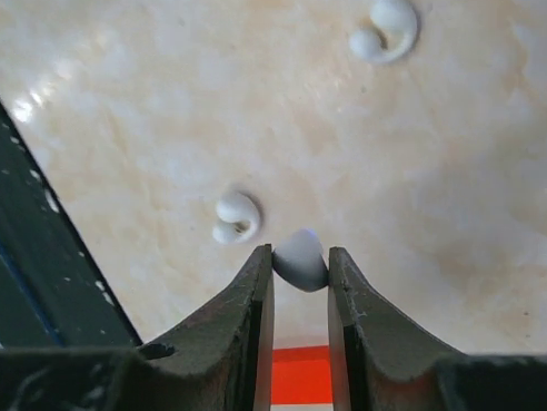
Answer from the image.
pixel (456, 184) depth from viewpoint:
19.5 cm.
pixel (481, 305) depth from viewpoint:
20.6 cm.
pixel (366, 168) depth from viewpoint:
21.0 cm.
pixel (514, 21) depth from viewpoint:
16.8 cm.
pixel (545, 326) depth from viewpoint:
19.6 cm.
